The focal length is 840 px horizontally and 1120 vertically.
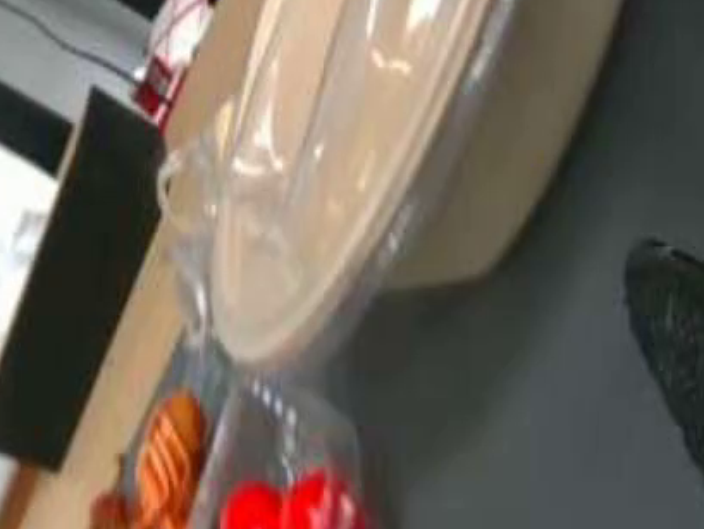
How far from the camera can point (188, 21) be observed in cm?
113.6

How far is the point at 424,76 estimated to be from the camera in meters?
0.204

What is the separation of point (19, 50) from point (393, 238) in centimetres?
94.8

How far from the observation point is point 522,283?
249mm

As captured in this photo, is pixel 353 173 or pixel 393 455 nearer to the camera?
pixel 353 173

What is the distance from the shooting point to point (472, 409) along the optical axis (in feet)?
0.834

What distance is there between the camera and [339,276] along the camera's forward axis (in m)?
0.214

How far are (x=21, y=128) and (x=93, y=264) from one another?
256 millimetres

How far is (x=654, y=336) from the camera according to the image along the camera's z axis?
0.125m

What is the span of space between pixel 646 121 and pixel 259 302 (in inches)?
4.33

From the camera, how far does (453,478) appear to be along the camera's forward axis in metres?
0.253

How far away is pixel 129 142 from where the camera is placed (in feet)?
2.051

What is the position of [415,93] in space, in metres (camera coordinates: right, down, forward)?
(0.015, -0.031, 0.206)

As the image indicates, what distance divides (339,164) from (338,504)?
8.2cm

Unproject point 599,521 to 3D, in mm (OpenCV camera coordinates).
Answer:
(55, 44, 205)

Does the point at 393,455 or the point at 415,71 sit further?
the point at 393,455

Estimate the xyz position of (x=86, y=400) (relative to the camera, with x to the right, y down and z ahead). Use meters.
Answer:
(-0.217, 0.084, 0.658)

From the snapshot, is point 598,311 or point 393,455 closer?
point 598,311

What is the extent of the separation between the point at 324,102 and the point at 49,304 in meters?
0.426

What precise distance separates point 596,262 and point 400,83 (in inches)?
2.40

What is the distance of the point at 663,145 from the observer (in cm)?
21.8
